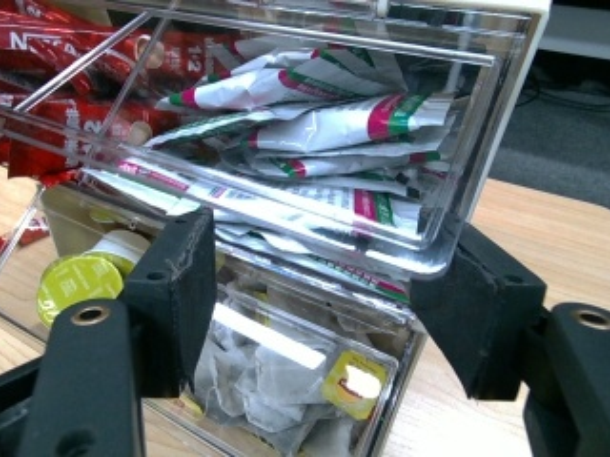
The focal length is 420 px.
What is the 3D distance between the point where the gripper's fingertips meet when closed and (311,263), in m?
0.012

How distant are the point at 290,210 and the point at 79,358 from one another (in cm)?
8.4

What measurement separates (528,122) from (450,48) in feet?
5.689

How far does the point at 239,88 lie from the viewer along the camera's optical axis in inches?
6.12

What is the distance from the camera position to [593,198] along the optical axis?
4.353 feet

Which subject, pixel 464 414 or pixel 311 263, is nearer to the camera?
pixel 311 263

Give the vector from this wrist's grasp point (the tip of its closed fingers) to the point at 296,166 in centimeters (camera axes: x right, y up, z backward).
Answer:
(-0.6, 3.1, -3.9)

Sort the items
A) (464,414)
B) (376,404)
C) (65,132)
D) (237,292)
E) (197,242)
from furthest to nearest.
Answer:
(464,414), (237,292), (376,404), (65,132), (197,242)

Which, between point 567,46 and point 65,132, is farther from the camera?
point 567,46

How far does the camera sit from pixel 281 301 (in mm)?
251

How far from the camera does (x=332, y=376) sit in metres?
0.226

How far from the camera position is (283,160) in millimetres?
156

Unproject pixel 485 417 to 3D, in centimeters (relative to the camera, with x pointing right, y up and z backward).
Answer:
(12.1, -12.8, -28.5)

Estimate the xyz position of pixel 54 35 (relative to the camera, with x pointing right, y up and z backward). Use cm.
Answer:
(-11.2, 8.6, -17.7)

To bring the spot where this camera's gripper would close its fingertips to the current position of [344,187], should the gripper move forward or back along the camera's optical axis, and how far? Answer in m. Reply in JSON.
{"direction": "forward", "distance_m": 0.040}

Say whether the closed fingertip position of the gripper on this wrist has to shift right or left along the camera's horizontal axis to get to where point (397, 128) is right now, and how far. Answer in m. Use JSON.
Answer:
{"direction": "right", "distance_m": 0.028}

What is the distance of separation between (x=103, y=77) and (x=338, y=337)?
180 millimetres

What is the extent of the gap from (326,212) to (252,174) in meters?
0.040

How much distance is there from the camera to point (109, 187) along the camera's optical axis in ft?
0.474

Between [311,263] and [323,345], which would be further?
[323,345]

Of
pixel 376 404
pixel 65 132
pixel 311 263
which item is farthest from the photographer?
pixel 376 404

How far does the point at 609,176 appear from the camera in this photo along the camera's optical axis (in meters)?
1.402

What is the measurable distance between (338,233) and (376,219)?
0.014m

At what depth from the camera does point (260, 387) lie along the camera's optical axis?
0.728 ft

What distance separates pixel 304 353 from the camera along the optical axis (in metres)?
0.234

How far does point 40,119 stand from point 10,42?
0.065 metres

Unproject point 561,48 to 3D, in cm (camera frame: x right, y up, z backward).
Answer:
(90.4, 63.7, -150.9)
